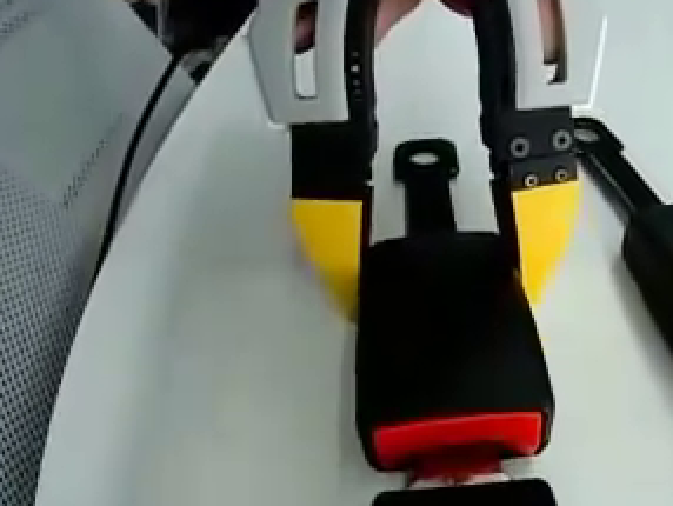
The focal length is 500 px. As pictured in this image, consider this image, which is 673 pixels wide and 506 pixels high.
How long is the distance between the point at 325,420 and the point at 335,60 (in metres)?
0.107

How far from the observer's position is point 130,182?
273mm

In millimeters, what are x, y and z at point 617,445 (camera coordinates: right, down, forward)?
(85, 57, 125)

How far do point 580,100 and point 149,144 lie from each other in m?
0.245

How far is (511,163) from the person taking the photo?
5.45 inches

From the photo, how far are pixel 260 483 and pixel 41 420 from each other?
121mm

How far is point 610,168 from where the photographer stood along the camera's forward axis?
7.81 inches

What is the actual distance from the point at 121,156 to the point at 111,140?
0.039 ft

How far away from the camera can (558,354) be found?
15.1 centimetres

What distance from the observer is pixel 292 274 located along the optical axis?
19.7cm

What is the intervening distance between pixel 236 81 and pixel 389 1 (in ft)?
0.669

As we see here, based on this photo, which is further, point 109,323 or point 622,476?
point 109,323

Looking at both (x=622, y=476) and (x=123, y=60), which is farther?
(x=123, y=60)

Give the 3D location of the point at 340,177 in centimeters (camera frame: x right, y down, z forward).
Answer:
(0.0, -2.1, 14.1)

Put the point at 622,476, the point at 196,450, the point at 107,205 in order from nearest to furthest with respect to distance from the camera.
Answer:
1. the point at 622,476
2. the point at 196,450
3. the point at 107,205

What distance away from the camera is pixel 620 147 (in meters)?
0.207

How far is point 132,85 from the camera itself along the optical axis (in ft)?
0.933

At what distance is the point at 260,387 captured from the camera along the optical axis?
0.164 m

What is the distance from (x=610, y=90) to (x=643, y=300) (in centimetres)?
16.5

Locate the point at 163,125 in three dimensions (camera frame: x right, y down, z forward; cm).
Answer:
(-11.2, -8.5, 30.1)

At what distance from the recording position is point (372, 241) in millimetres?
200

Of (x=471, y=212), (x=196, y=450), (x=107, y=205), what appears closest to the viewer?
(x=196, y=450)

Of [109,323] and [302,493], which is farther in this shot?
[109,323]
